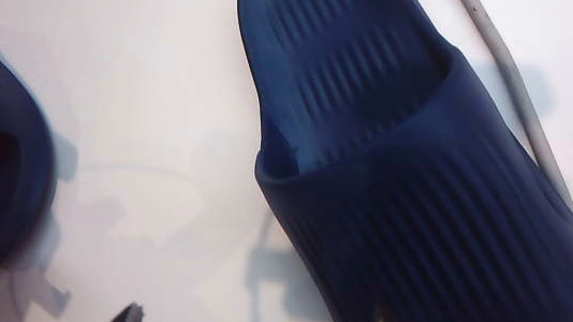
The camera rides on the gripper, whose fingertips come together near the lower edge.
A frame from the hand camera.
Is the slipper at (429, 231) still farther away than 1.1 inches along the line the tool tip is pointing?
Answer:
yes
Lateral shift needed to align the end effector with the slipper at (429, 231)? Use inches. Use signs: + is right.
Answer:
+2.0
